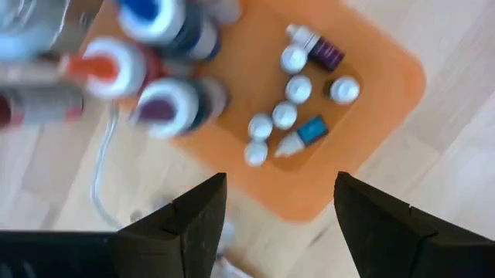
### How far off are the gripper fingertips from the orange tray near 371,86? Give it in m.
Approx. 0.153 meters.

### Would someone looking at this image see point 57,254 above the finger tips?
No.

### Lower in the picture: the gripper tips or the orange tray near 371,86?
The gripper tips.

